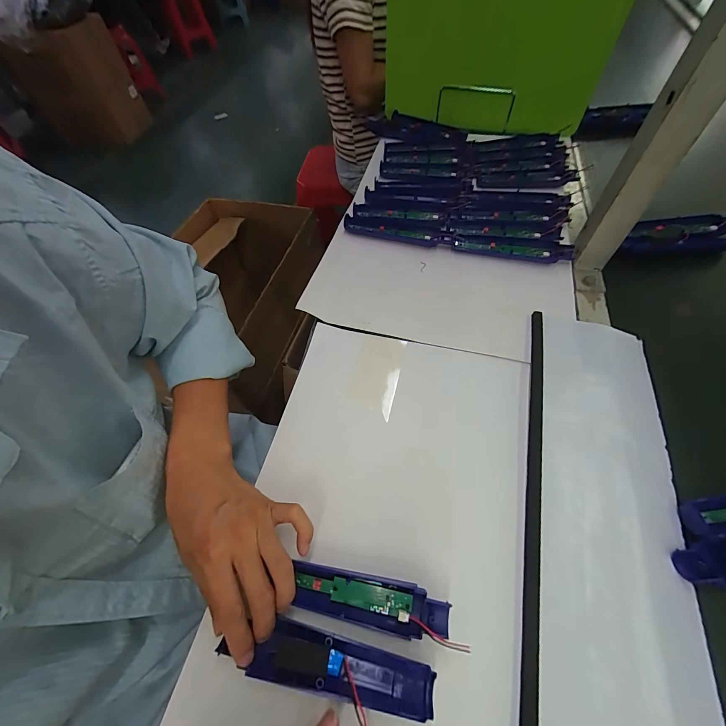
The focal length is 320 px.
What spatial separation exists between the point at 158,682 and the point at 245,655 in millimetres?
213

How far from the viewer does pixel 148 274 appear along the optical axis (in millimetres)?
282

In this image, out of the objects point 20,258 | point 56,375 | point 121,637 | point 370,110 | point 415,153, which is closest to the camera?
point 20,258

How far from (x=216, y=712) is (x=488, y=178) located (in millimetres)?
795

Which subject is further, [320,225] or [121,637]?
[320,225]

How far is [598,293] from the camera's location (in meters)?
0.463

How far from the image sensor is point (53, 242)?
21.2 centimetres

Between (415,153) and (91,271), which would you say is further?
(415,153)

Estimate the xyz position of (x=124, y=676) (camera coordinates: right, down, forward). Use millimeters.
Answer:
(-213, 280, 289)

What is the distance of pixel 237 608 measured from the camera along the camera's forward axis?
0.240 metres

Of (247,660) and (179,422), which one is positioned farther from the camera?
(179,422)

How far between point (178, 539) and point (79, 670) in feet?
0.393

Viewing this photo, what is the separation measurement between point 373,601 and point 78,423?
0.901 feet

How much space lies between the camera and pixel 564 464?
0.330 meters

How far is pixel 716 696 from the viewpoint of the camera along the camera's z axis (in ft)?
0.813

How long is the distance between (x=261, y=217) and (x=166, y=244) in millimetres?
784

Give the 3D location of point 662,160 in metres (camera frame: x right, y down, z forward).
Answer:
(0.328, -0.221, 0.353)

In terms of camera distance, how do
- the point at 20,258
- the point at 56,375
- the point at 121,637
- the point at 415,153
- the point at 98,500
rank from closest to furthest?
the point at 20,258, the point at 56,375, the point at 98,500, the point at 121,637, the point at 415,153

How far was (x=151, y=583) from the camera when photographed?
309 mm

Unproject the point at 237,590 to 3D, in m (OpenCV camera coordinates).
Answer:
(-0.094, 0.170, 0.242)

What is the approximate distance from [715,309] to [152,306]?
778 mm

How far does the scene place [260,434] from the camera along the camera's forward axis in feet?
1.664

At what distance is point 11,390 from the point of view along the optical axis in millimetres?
198
